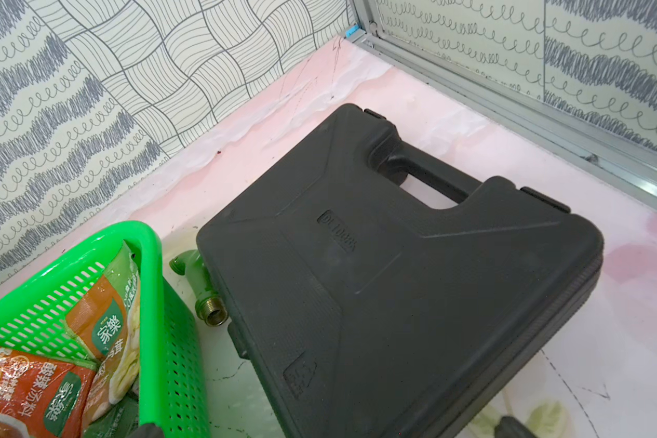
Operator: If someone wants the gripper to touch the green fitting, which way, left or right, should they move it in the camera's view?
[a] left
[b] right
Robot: a
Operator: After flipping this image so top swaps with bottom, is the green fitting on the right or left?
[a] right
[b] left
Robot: b
